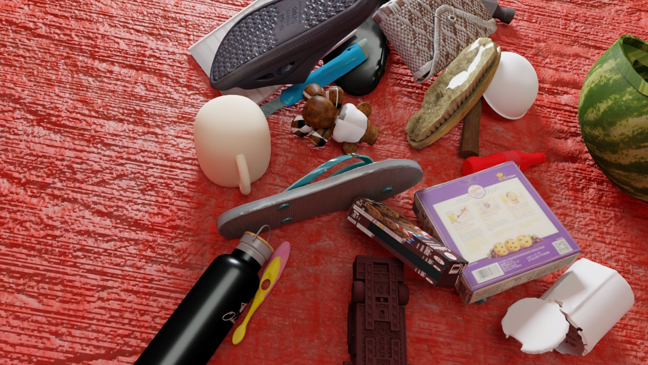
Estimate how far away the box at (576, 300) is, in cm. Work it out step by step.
Edge pixels: (521, 350), (625, 280)
Actual size ≈ 14.6 cm
Apparent size = √((625 - 521)² + (350 - 280)²) = 125 px
Focal length ≈ 460 px
Distance = focal length · actual size / apparent size = 460 · 14.6 / 125 = 53.7 cm
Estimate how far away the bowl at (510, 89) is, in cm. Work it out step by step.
Edge pixels: (525, 58), (501, 116)
Actual size ≈ 9.3 cm
Apparent size = √((525 - 501)² + (116 - 58)²) = 63 px
Distance = focal length · actual size / apparent size = 460 · 9.3 / 63 = 67.9 cm
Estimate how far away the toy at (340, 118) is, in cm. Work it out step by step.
Edge pixels: (303, 107), (378, 136)
Actual size ≈ 11.2 cm
Apparent size = √((378 - 303)² + (136 - 107)²) = 80 px
Distance = focal length · actual size / apparent size = 460 · 11.2 / 80 = 64.4 cm
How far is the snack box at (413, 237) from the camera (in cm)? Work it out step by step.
Edge pixels: (352, 204), (457, 279)
Actual size ≈ 15.1 cm
Apparent size = √((457 - 352)² + (279 - 204)²) = 129 px
Distance = focal length · actual size / apparent size = 460 · 15.1 / 129 = 53.8 cm
